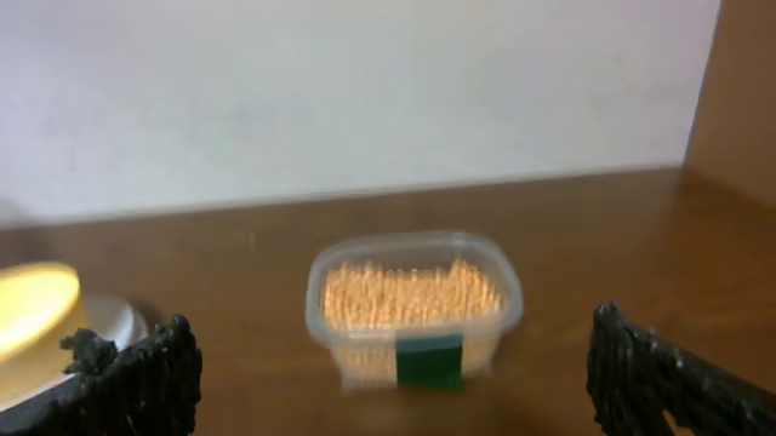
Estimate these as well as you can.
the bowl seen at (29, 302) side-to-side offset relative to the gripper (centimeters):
left: 28.6
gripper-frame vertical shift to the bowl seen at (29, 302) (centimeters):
down: 12.2
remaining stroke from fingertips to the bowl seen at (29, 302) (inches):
7.2
